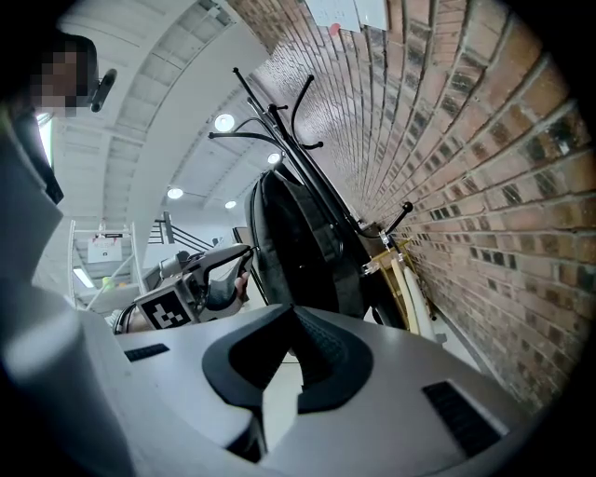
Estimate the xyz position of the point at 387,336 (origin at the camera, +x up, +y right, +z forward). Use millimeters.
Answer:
(-52, 47, 57)

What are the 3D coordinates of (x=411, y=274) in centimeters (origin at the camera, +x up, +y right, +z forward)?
(-7.5, 22.6, 23.2)

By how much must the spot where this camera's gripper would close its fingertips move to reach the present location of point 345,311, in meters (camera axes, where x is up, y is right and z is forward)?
(-0.092, 0.098, 0.139)

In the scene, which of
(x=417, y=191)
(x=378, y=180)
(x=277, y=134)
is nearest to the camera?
(x=277, y=134)

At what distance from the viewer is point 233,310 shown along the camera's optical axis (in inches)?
6.61

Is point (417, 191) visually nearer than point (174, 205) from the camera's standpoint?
Yes

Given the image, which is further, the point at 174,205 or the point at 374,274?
the point at 174,205

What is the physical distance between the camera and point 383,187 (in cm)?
94.2

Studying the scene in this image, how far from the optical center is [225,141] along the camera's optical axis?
358.4cm

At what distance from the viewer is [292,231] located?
0.28m

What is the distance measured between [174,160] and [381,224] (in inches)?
208.40

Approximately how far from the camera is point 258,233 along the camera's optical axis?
267 mm

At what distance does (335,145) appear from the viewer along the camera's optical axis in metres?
1.37

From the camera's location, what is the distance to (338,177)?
8.815ft

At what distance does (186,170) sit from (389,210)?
5.31 meters

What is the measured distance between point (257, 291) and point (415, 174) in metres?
1.63

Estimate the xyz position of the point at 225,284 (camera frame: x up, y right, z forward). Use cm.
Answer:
(-7.4, -11.1, 19.8)

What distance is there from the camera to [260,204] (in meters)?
0.28

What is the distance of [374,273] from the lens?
0.28 meters

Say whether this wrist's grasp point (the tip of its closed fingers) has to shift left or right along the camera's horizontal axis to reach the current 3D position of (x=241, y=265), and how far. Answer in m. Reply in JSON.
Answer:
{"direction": "left", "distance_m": 0.082}

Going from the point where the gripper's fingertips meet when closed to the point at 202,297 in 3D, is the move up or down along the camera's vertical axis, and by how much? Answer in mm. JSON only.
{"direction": "down", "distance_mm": 30}

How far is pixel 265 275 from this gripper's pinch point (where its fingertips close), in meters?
0.16

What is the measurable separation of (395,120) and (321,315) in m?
0.65

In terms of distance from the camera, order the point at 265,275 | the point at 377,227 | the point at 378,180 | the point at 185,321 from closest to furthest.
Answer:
the point at 185,321 < the point at 265,275 < the point at 378,180 < the point at 377,227

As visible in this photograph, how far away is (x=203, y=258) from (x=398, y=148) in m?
0.77

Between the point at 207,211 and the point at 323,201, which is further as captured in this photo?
the point at 207,211

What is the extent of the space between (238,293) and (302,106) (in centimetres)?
191.8
